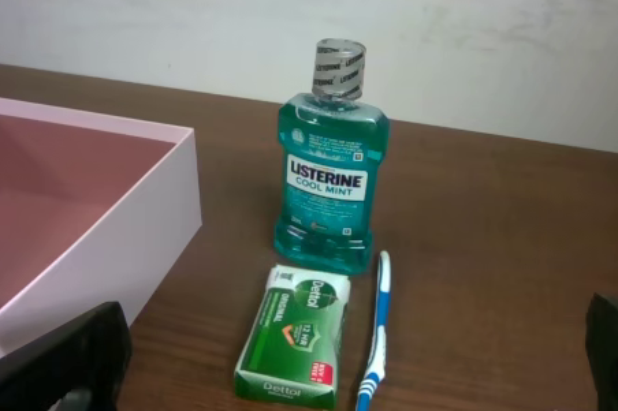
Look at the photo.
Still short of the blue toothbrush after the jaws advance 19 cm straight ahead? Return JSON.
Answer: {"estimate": false}
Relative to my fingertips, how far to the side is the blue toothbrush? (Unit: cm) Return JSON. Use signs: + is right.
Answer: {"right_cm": 1.9}
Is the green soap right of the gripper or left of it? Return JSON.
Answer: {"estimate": "left"}
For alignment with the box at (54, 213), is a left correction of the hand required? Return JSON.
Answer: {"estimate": true}
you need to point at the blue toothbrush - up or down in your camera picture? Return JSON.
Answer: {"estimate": "down"}
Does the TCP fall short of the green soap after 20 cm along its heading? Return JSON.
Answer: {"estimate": false}
